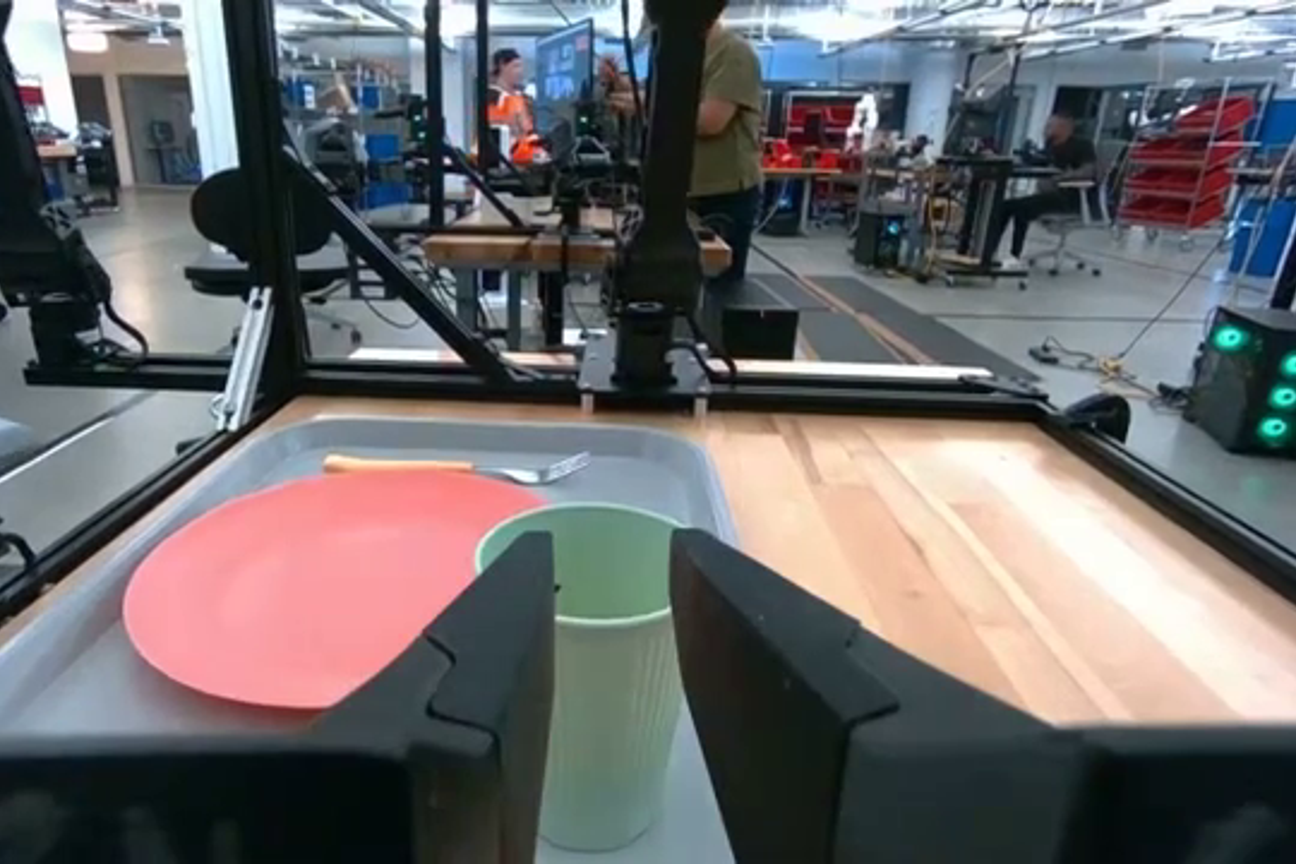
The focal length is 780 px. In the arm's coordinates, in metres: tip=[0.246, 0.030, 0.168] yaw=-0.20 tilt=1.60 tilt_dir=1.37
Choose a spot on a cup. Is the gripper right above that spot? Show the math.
Cup: at (598, 685)
Spot straight below the gripper: below the picture
Offset right in the picture ≈ 0.006 m
Offset up in the picture ≈ 0.117 m
Picture right, in the arm's axes = (cos(yaw), sin(yaw)) = (cos(-0.20), sin(-0.20)) = (0.980, -0.199)
Picture up, in the arm's axes = (-sin(yaw), cos(yaw)) = (0.199, 0.980)
Move = offset right · picture right + offset up · picture up = 0.006 · (0.980, -0.199) + 0.117 · (0.199, 0.980) = (0.029, 0.113) m
New position = tip + move = (0.246, 0.030) + (0.029, 0.113) = (0.275, 0.143) m
Length of the move = √(0.029² + 0.113²) = 0.117 m
Lined up (within 0.02 m)? 0.117 ≥ 0.02, so no
